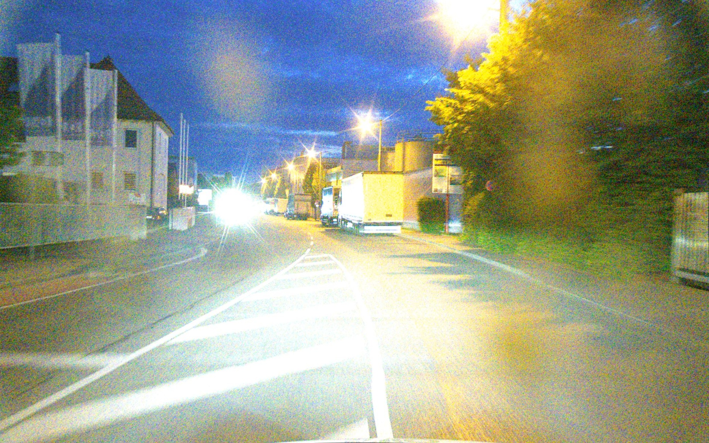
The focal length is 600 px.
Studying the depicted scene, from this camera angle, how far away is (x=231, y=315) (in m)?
8.92

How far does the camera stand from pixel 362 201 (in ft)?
124

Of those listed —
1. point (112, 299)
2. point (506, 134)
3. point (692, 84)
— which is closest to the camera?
point (112, 299)

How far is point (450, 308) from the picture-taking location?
32.3 ft

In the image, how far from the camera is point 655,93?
37.8ft

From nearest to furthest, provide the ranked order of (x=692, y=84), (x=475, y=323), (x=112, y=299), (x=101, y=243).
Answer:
(x=475, y=323) → (x=112, y=299) → (x=692, y=84) → (x=101, y=243)

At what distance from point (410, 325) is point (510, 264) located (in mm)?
9398

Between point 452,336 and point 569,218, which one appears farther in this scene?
point 569,218

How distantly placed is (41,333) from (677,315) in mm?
9065

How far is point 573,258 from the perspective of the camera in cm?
1627

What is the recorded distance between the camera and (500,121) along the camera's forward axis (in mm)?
16969

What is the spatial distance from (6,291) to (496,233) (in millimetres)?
15992

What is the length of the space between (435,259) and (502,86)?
20.3 feet

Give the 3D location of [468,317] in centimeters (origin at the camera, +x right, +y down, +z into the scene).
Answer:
(166, 145, 911)

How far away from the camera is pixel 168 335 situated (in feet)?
24.4

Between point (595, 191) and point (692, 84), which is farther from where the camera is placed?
point (595, 191)

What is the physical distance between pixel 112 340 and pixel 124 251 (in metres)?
14.6

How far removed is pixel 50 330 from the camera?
7789 millimetres

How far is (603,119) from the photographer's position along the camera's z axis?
49.8 ft

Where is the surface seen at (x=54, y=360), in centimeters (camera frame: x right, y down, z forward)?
(-319, 141, 623)

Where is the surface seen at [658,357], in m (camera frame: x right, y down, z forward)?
(3.31, 1.48, 6.62)

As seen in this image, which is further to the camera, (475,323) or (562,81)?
(562,81)

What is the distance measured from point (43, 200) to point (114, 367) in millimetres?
15105
